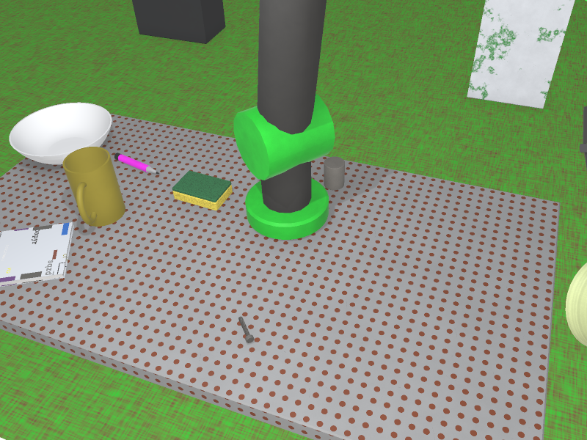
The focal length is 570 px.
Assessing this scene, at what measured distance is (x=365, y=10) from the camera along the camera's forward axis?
3257mm

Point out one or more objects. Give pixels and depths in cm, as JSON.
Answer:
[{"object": "bolt", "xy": [248, 335], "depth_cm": 75.7}, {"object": "marker", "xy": [134, 163], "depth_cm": 105.8}]

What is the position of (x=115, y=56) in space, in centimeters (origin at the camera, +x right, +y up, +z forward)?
(-90.7, 83.2, 291.0)

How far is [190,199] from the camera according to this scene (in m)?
0.974

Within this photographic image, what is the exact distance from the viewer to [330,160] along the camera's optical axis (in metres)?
0.983

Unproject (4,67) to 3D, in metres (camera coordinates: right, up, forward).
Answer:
(-1.448, 0.767, 2.862)

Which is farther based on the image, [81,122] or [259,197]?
[81,122]

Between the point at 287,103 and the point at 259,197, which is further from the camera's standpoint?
the point at 259,197

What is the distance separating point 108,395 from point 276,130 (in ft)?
3.207

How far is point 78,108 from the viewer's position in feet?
3.785

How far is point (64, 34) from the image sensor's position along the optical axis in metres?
3.142

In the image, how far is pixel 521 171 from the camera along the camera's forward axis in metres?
2.092

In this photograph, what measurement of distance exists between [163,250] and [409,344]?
1.323ft

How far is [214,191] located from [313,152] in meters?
0.213

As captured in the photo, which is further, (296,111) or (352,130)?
(352,130)

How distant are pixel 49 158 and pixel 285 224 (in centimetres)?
46.1

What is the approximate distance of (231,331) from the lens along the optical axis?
2.546ft

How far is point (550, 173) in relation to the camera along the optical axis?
6.813 ft
